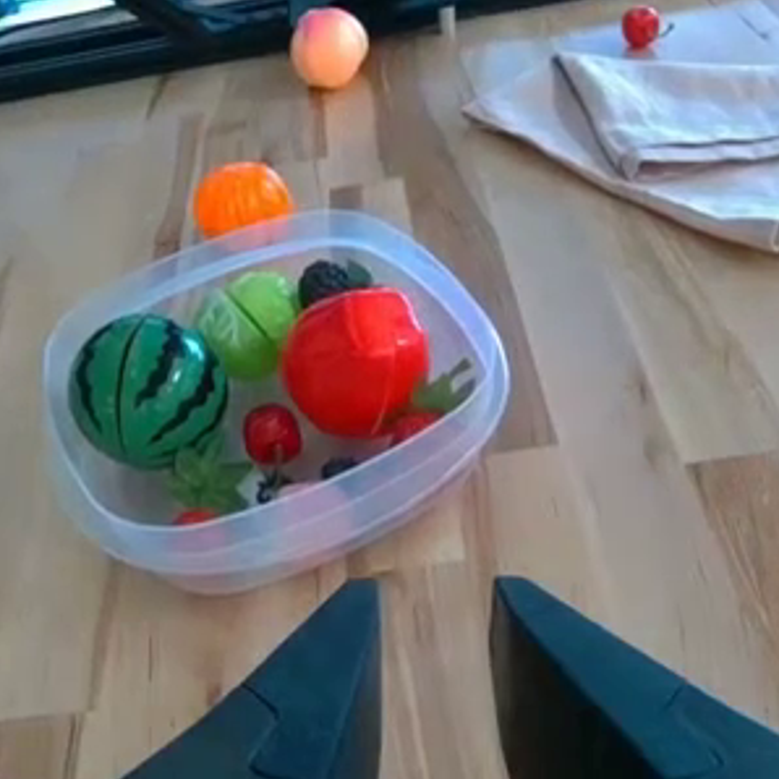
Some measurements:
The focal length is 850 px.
Operator: If a flashlight at the striped melon were aimed straight at the red apple at <356, 356>, which way across the photo would its beam point, right or left?
Robot: right
Operator: After exchanging the two side halves of this picture, would the right half contain the striped melon?
Robot: yes
Operator: Between the green apple at <252, 322> and the image centre, which has the larger pixel x-coordinate, the centre or the object?
Robot: the centre
